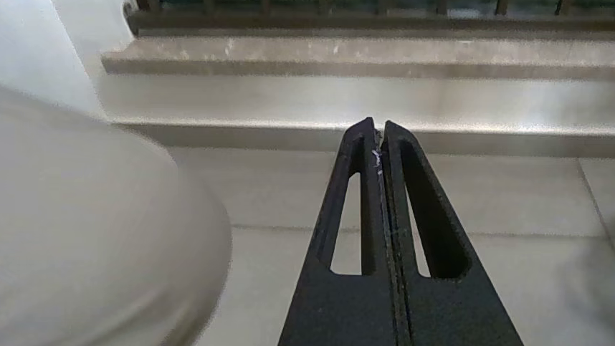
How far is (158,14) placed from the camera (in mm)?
1055

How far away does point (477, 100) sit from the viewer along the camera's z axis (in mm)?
1033

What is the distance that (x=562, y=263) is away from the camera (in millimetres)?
901

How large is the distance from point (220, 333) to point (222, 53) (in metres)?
0.573

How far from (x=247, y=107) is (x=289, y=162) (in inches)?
6.63

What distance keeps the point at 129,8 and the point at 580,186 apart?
109.7cm

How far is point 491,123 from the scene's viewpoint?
3.510 ft

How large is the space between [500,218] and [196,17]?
0.800m

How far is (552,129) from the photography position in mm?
1051

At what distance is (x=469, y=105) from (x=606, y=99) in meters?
0.297

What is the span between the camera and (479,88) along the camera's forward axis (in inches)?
39.89

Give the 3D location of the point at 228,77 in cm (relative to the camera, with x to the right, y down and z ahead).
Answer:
(-17.9, -22.2, 107.9)

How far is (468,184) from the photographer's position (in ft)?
3.496

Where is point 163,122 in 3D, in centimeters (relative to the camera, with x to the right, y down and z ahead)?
(-35.5, -12.9, 118.6)

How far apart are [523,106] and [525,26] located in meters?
0.179

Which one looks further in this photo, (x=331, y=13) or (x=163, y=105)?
(x=163, y=105)

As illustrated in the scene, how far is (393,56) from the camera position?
3.187 ft

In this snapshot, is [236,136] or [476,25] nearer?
[476,25]

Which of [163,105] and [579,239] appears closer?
[579,239]

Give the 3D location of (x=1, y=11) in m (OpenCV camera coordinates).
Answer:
(-0.557, -0.297, 0.873)

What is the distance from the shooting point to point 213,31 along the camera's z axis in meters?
1.058
